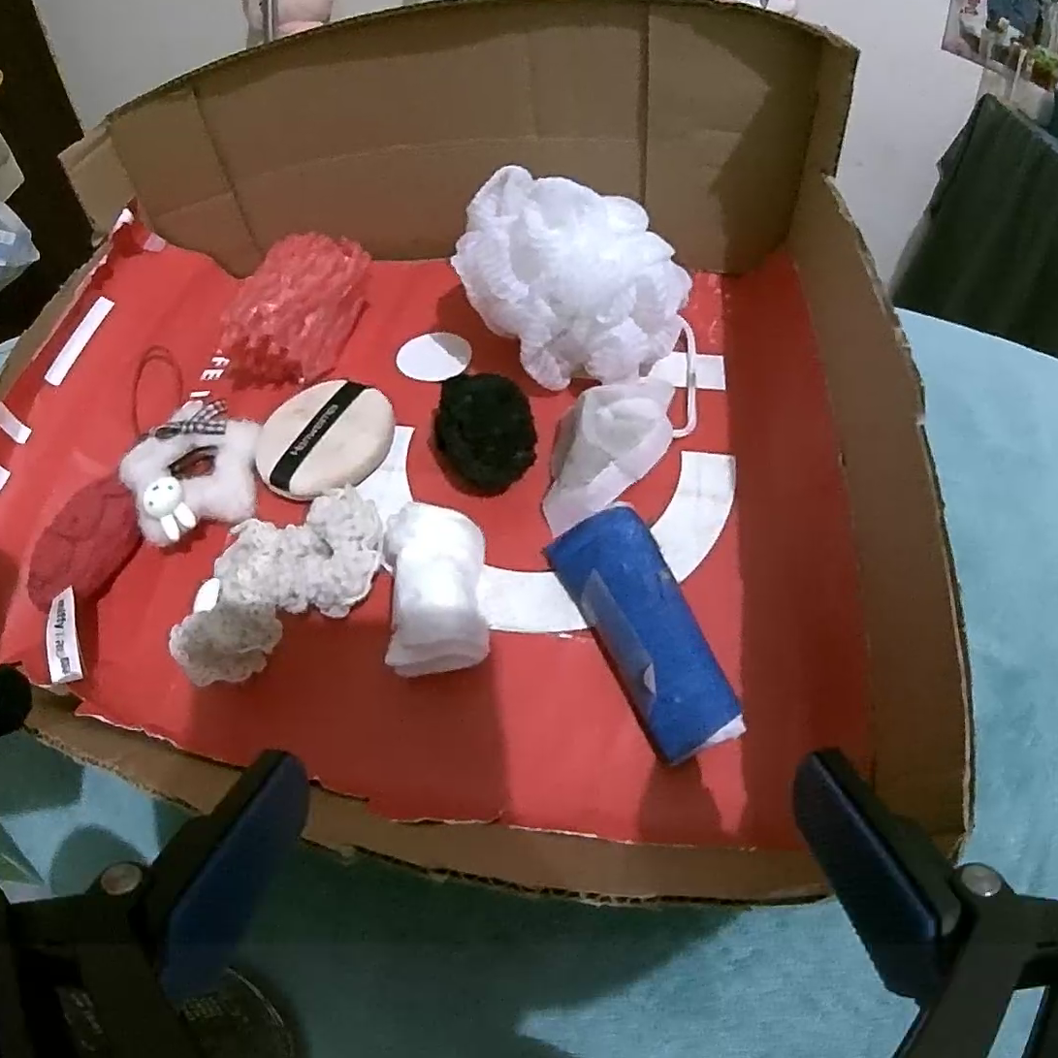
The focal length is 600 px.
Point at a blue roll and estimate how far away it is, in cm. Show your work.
Pixel: (650, 630)
Opposite edges: (606, 658), (692, 610)
Size in the image = √((692 - 606)² + (658 - 610)²) = 98 px
Actual size ≈ 2.8 cm
Distance = focal length × actual size / size in the image = 600 × 2.8 / 98 = 17.1 cm
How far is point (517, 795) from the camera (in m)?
0.15
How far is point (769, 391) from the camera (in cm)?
20.6
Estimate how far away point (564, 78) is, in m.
0.18
